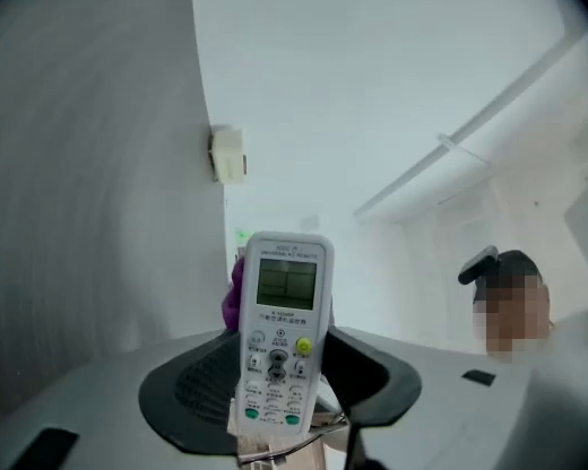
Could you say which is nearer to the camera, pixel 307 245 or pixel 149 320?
pixel 307 245

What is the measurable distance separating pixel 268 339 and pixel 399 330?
2.79 metres

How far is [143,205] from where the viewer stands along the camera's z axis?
0.16 metres

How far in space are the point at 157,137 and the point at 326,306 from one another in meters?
0.31

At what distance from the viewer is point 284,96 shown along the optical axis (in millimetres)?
542

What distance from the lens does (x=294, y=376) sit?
0.09m

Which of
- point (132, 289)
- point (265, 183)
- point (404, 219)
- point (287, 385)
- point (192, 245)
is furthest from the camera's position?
point (404, 219)

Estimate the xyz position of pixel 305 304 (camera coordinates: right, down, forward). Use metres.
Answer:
(0.007, 0.041, 0.096)

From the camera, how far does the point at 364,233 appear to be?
219.1cm

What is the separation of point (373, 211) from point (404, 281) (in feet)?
4.09

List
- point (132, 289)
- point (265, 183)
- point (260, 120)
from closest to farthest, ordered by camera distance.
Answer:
point (132, 289) → point (260, 120) → point (265, 183)

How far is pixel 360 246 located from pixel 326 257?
219.2 centimetres

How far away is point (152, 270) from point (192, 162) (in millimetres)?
316

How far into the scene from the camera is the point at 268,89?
19.81 inches

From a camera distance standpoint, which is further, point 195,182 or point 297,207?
point 297,207

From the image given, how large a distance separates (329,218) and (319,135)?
4.238 ft

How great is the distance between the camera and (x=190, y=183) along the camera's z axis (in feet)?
1.16

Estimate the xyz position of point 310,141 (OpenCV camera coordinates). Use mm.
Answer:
(86, -463, 798)

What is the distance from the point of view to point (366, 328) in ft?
6.30

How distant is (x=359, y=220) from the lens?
2107mm

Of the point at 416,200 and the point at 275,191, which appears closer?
the point at 275,191

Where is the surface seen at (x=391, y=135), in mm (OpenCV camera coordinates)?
(530, -539, 799)

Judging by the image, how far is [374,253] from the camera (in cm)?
217.5
